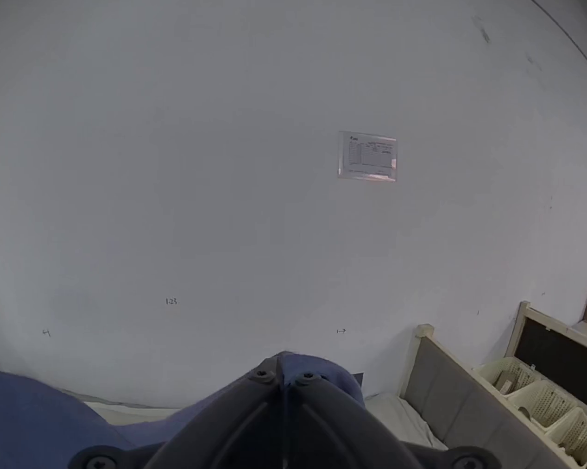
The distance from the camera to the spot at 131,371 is 32.2 inches.
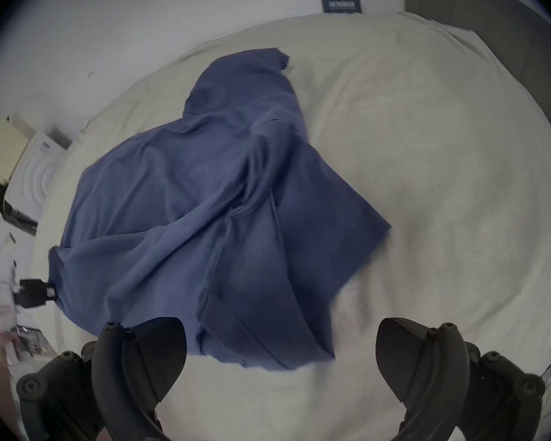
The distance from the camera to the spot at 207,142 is 8.3 inches.
